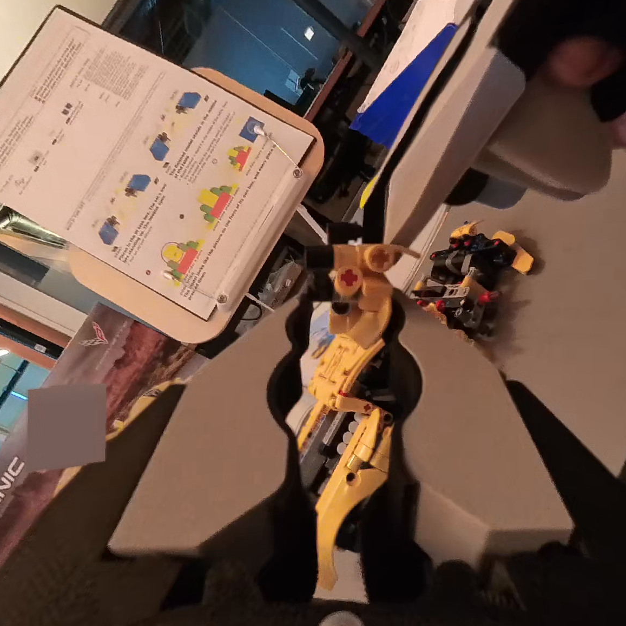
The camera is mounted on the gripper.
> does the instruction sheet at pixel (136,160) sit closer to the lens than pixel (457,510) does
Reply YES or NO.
NO.
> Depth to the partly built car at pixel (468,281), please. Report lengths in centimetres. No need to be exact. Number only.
28
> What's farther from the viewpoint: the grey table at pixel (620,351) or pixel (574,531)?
grey table at pixel (620,351)
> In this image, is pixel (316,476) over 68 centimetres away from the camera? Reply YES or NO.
NO.
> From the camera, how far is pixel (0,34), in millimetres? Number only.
3497
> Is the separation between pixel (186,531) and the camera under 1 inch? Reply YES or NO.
NO.
